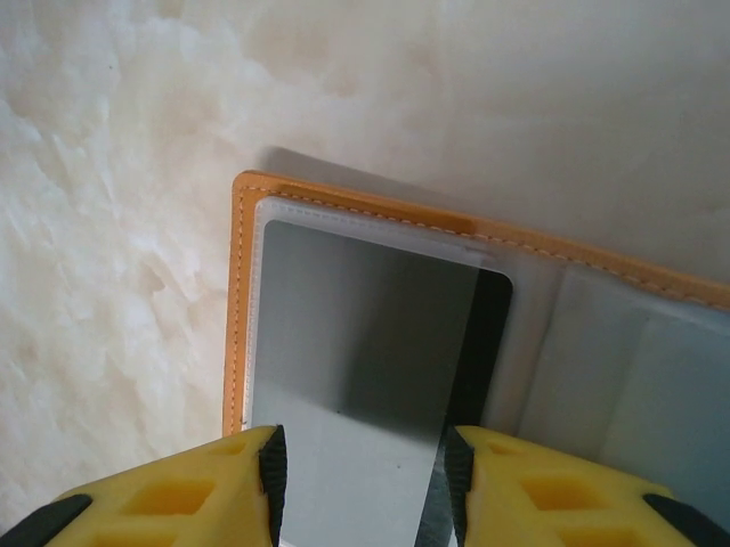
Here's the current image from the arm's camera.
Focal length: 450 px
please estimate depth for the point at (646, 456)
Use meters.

About 0.074 m.

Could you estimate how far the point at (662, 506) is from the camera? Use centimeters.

About 6.0 cm.

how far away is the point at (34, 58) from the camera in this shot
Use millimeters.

About 156 mm.

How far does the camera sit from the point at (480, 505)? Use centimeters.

About 7.1 cm.

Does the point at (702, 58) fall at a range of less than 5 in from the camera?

Yes.

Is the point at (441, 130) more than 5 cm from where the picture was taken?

Yes.

